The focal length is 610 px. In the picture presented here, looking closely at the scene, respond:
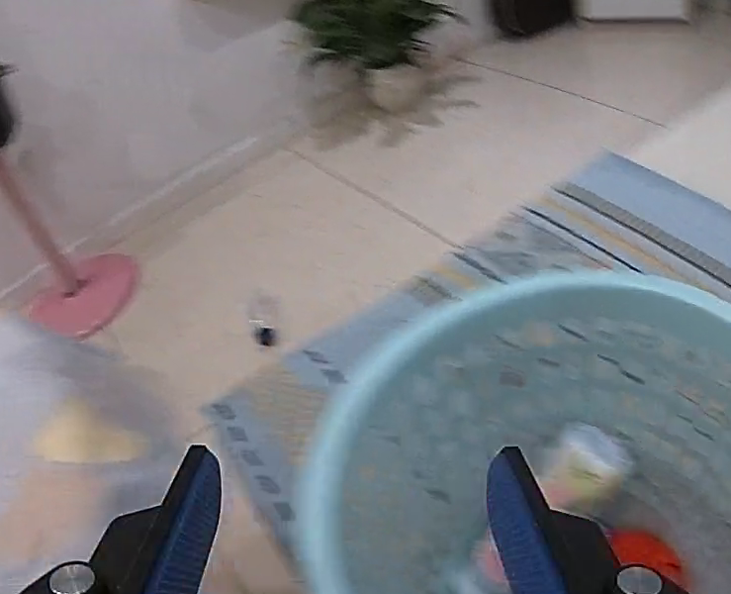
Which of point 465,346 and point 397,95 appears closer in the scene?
point 465,346

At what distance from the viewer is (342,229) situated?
155.7cm

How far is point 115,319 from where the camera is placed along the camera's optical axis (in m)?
1.525

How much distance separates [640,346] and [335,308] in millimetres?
1031

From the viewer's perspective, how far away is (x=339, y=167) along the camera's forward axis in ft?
5.840

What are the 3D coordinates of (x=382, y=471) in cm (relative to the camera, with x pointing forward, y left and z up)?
(32.6, -0.9, -9.6)

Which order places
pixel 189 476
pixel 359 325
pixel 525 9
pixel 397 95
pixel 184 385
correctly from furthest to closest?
1. pixel 525 9
2. pixel 397 95
3. pixel 184 385
4. pixel 359 325
5. pixel 189 476

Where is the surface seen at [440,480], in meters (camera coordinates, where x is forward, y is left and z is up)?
(0.383, -0.049, -0.119)

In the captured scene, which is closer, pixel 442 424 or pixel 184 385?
pixel 442 424

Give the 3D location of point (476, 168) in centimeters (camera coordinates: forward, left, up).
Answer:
(162.3, -30.2, 35.0)

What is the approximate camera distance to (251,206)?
5.725ft

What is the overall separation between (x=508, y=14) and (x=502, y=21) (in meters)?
0.043

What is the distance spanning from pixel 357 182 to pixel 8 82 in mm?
1050

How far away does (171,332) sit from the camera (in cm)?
142.6

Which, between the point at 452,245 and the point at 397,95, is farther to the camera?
the point at 397,95

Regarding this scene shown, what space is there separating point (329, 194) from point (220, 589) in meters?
1.519

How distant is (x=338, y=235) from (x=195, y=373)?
51.0 cm

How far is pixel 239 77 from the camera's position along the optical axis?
180.7 centimetres

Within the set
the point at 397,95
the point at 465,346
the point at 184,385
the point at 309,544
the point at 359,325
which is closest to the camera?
the point at 309,544

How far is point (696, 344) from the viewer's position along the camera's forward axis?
0.310 m

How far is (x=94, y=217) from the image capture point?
5.759 ft

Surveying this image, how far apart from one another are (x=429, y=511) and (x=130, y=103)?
1639 mm

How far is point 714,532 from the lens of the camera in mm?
334
